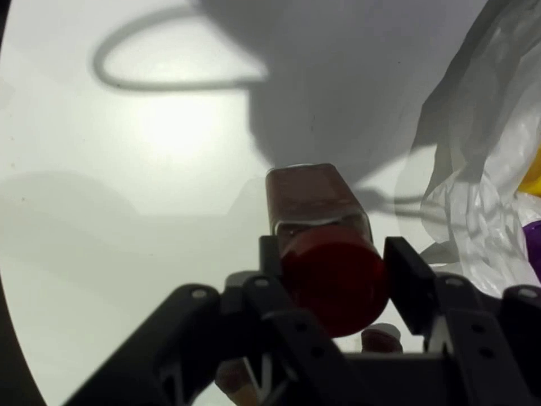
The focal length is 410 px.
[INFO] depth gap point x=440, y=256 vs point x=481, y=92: 0.08 m.
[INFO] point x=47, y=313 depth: 0.33 m.
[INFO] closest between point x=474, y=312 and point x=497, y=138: Point x=474, y=312.
